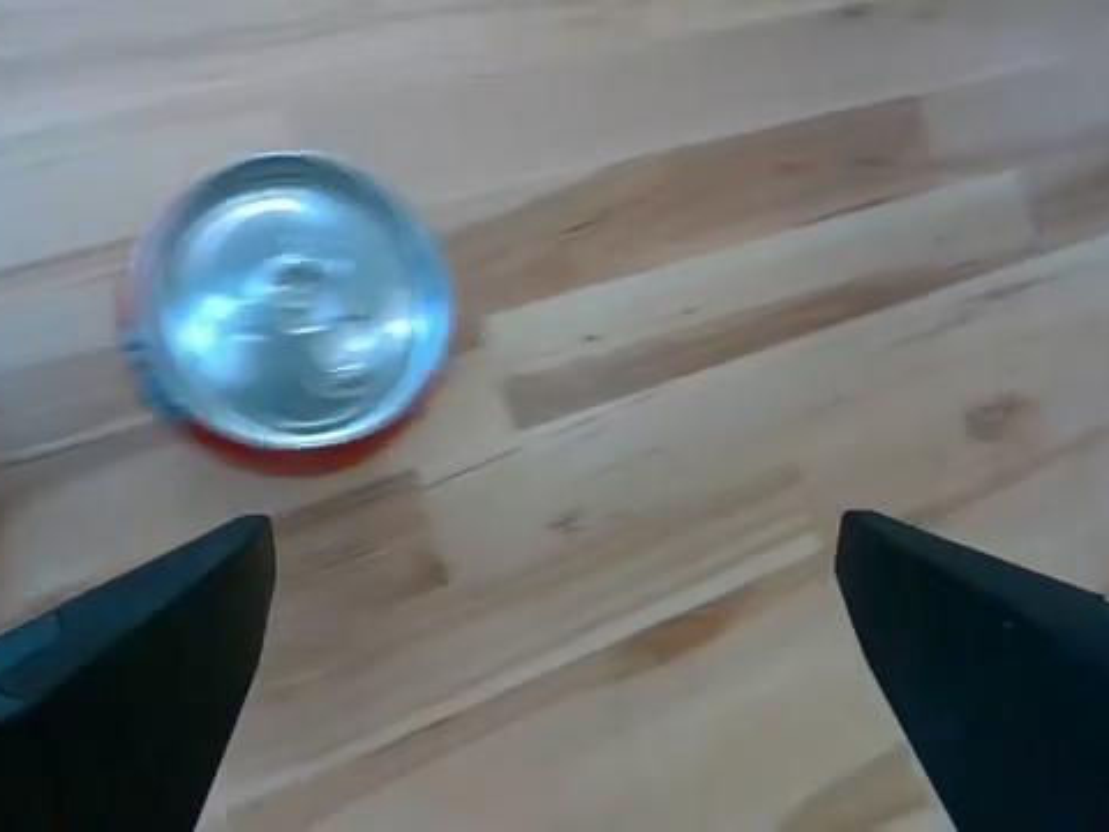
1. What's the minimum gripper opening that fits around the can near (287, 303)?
6.0 centimetres.
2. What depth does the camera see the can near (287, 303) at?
13.6 centimetres.
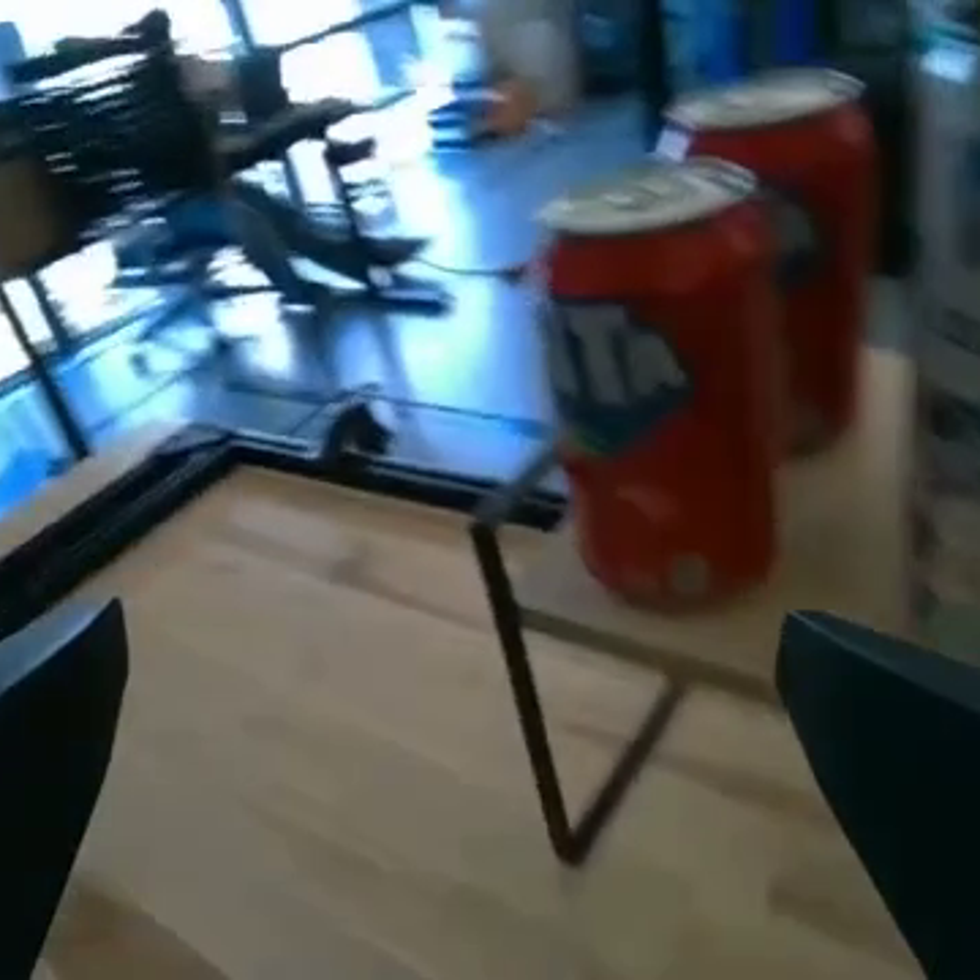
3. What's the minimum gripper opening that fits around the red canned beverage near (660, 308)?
6.1 centimetres.
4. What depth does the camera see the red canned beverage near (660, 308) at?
22.4 centimetres.
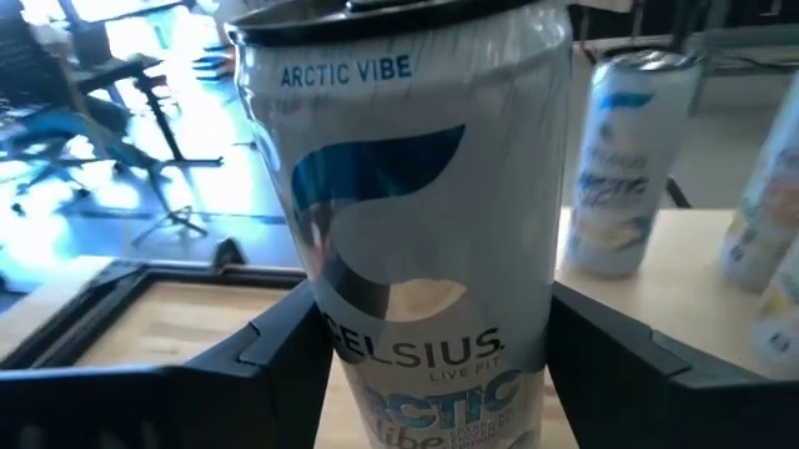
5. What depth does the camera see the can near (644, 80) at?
23.2 centimetres.
